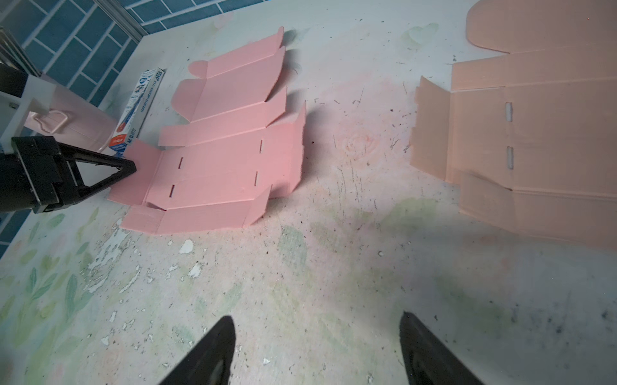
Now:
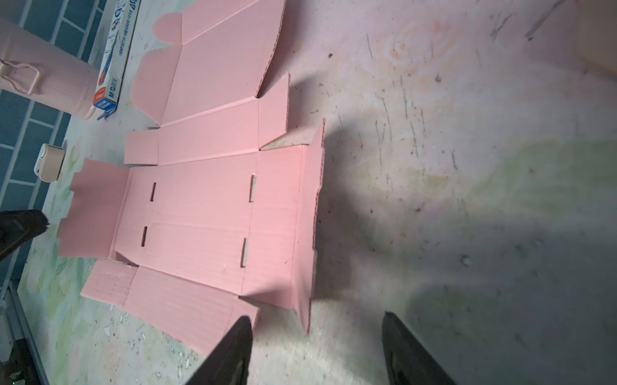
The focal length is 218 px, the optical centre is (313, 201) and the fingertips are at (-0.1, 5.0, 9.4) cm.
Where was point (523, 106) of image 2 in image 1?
[403, 180]
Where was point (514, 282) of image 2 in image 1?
[400, 261]
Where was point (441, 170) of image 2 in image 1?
[369, 209]
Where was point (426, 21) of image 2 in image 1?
[363, 135]
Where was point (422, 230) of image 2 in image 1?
[360, 239]
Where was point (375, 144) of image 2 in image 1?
[337, 194]
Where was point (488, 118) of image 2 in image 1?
[389, 185]
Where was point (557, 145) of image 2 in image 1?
[415, 199]
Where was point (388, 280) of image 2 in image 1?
[343, 267]
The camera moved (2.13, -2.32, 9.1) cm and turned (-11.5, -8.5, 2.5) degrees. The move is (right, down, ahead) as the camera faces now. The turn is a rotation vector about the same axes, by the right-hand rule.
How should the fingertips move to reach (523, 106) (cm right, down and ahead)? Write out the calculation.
Same point in image 1: (403, 180)
Lens distortion: small
Corrected for the turn = (403, 180) rotated by (11.5, 8.5, -2.5) degrees = (447, 125)
Disparity in x = 447 - 523 = -76 px
Pixels from centre = 447 - 313 = 134 px
Depth = (focal length * move right - pixels from centre * move ahead) / disparity = (218 * 2.13 - 134 * 9.1) / (-76) = (464.34 - 1219.4) / (-76) = -755.06 / (-76) = 9.9 cm
Right of the camera ~ 9.6 cm
Down from the camera ~ -4.1 cm
From the fingertips = (right, down, depth) - fingertips = (9.6, -4.1, 9.9) - (-0.1, 5.0, 9.4) = (9.7, -9.1, 0.5) cm
Would the fingertips close on that exact spot? no
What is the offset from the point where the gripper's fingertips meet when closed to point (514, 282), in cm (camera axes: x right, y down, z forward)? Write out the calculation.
Same point in image 1: (400, 261)
Lens distortion: small
Corrected for the turn = (400, 261) rotated by (11.5, 8.5, -2.5) degrees = (438, 214)
Disparity in x = 438 - 514 = -76 px
Pixels from centre = 438 - 313 = 125 px
Depth = (focal length * move right - pixels from centre * move ahead) / disparity = (218 * 2.13 - 125 * 9.1) / (-76) = (464.34 - 1137.5) / (-76) = -673.16 / (-76) = 8.9 cm
Right of the camera ~ 8.2 cm
Down from the camera ~ 3.1 cm
From the fingertips = (right, down, depth) - fingertips = (8.2, 3.1, 8.9) - (-0.1, 5.0, 9.4) = (8.3, -1.9, -0.5) cm
Would the fingertips close on that exact spot? no
